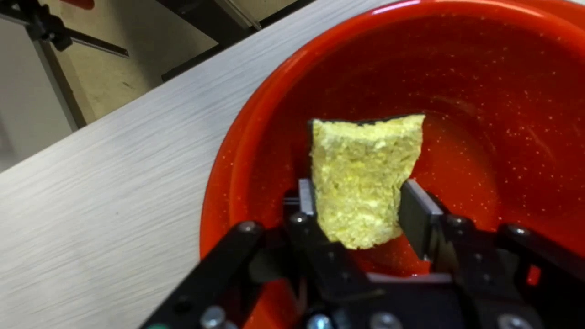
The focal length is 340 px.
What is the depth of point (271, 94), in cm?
15.4
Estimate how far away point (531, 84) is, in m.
0.149
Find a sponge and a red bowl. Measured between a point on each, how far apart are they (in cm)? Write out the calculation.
Sponge: pixel (364, 153), depth ≈ 15.0 cm
Red bowl: pixel (474, 62), depth ≈ 15.2 cm
Difference across the image ≈ 6.5 cm
Depth difference = 15.2 - 15.0 = 0.2 cm
Total distance = √(difference across the image² + depth difference²) = √(6.5² + 0.2²) = 6.5 cm
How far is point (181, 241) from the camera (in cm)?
21.1
